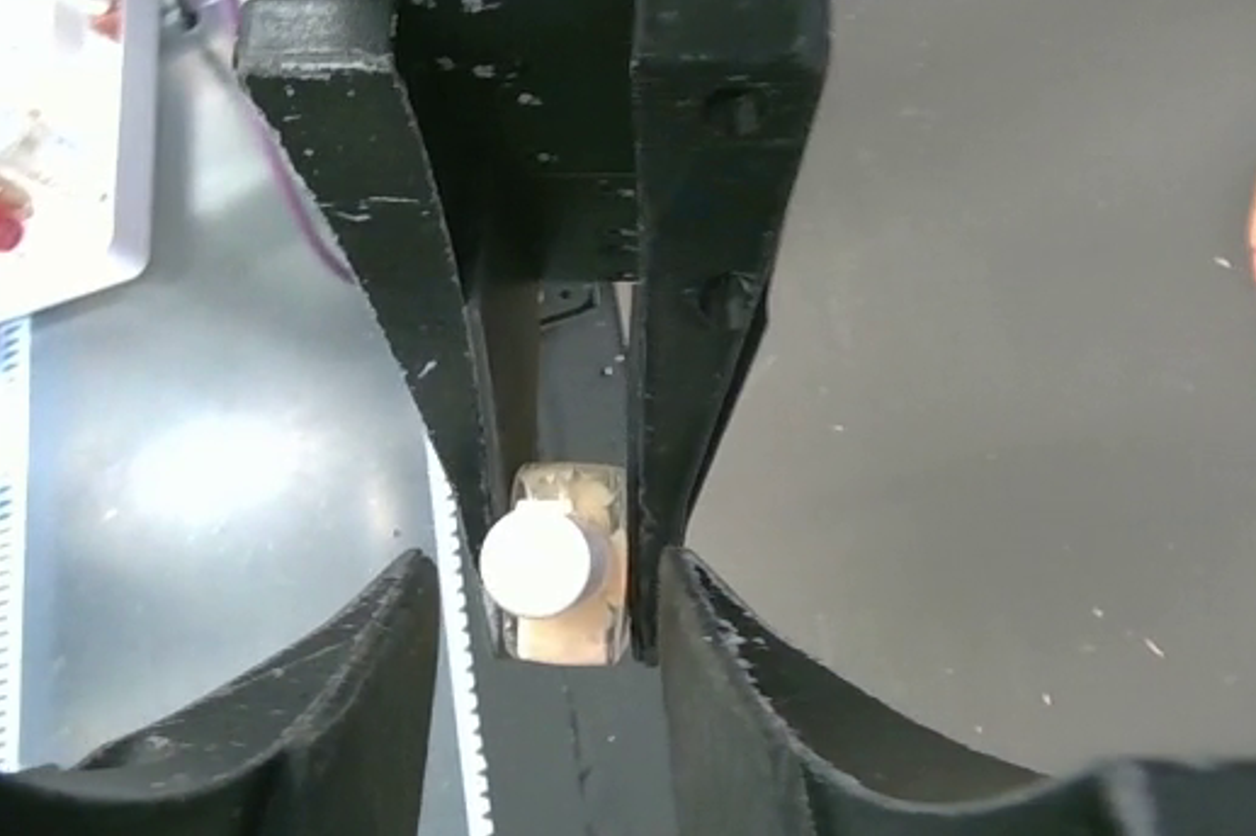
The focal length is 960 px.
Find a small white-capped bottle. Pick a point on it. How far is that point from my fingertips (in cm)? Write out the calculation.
Where the fingertips would meet: pixel (549, 570), depth ≈ 14.9 cm
Small white-capped bottle: pixel (555, 560), depth ≈ 15.4 cm
Forward = object depth − fingertip depth = 15.4 − 14.9 = 0.5 cm
Right of the fingertips ≈ 0.1 cm
Down from the fingertips ≈ -0.1 cm
Distance = √(forward² + right² + down²) = √(0.5² + 0.1² + (-0.1)²) = 0.5 cm
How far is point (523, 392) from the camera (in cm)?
18.2
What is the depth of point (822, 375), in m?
0.49
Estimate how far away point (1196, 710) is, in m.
0.39
